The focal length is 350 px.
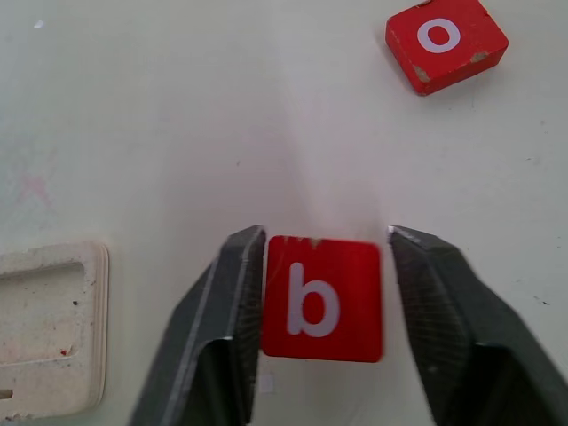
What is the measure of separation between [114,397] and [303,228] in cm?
8.5

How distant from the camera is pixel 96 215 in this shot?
13.7 cm

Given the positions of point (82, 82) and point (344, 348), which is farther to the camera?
point (82, 82)

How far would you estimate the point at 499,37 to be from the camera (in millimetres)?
116

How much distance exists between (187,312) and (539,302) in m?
0.10

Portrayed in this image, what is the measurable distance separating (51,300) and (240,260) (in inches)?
3.59

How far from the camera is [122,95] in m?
0.15

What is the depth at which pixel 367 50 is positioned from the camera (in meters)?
0.14

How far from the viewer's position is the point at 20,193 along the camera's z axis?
14.7 cm

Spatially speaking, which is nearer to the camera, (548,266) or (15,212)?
(548,266)

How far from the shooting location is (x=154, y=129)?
5.65 inches

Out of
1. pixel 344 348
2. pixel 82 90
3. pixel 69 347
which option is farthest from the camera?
pixel 82 90

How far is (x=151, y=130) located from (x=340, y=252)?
0.309 feet

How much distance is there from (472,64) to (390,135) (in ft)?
0.12

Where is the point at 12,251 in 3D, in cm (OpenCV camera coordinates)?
(-10.6, 1.5, 13.8)

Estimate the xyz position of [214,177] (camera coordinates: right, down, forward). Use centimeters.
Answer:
(-2.5, -1.4, 13.3)

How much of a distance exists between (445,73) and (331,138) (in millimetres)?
44

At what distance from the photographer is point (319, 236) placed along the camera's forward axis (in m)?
0.12

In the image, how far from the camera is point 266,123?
0.442 feet

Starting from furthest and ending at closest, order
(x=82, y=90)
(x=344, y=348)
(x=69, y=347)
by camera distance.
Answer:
1. (x=82, y=90)
2. (x=69, y=347)
3. (x=344, y=348)

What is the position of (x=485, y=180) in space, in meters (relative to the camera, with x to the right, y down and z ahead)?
(0.068, -0.011, 0.114)

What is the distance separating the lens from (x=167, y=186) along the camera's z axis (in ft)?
0.44

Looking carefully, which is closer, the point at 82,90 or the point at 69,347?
the point at 69,347
